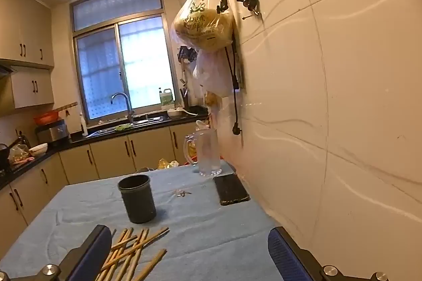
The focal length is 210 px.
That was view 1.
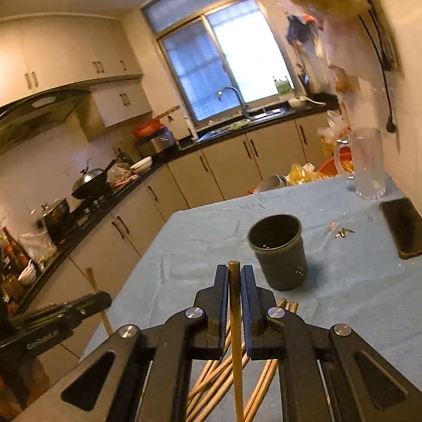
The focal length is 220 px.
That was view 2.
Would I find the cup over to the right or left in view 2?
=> right
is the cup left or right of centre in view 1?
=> left
